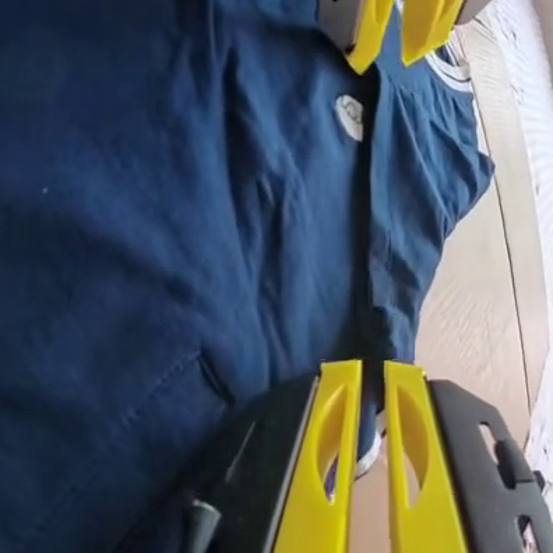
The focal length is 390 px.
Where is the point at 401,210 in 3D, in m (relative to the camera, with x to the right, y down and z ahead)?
(0.097, -0.056, 0.306)

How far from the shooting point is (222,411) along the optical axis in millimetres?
177

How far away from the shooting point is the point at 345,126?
0.909ft

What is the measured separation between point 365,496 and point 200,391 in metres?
0.17

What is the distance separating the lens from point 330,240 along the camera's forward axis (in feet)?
0.82

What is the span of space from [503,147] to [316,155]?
1.918 feet

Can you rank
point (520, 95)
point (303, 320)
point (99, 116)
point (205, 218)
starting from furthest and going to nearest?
point (520, 95)
point (303, 320)
point (205, 218)
point (99, 116)

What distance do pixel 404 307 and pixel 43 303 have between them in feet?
0.77

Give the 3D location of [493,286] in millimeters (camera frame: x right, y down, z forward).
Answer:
(314, 4, 518)

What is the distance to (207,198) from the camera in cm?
18.8

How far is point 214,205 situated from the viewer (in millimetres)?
191

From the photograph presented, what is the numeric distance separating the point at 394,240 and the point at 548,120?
173.3cm

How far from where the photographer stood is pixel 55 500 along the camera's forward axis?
0.12m

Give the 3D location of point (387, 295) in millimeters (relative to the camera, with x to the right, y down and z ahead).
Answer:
(81, 12, 280)

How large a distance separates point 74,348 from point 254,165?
125 millimetres

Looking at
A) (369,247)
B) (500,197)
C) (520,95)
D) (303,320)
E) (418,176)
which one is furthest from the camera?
(520,95)

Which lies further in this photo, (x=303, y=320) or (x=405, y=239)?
(x=405, y=239)

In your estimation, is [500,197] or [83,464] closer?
[83,464]

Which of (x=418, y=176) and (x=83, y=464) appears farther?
(x=418, y=176)

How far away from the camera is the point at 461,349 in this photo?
16.14 inches

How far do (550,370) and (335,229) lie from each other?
106.8 centimetres

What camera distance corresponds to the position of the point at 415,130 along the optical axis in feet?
1.11

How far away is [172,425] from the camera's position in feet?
0.52
